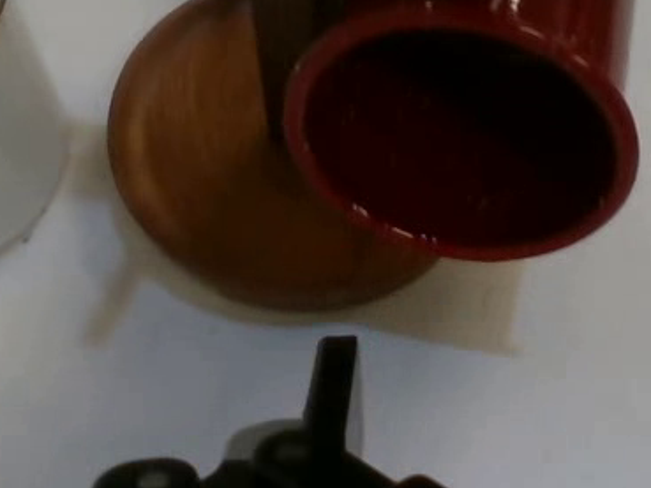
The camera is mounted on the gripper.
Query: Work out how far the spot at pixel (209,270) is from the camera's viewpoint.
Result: 0.380 metres from the camera.
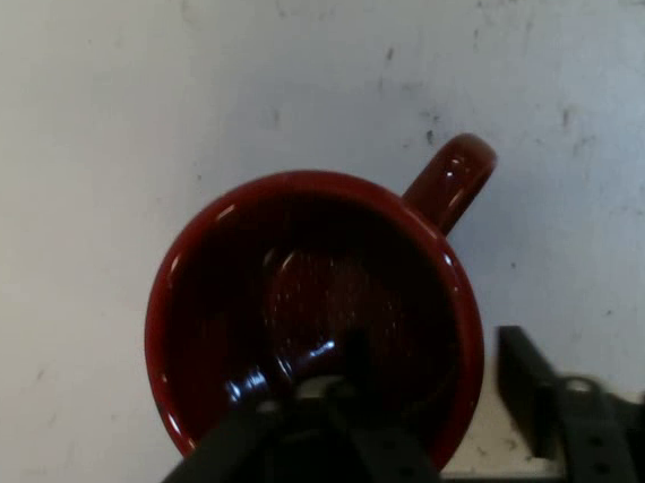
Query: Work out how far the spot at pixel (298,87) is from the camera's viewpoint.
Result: 0.281 metres from the camera.
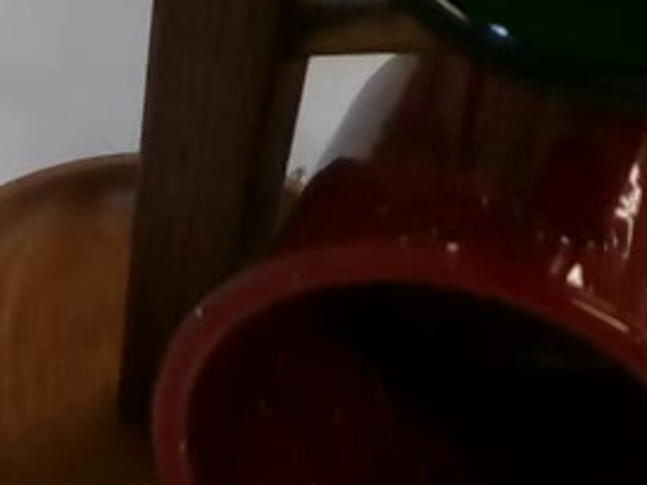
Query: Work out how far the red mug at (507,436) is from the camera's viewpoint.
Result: 0.290 metres from the camera.
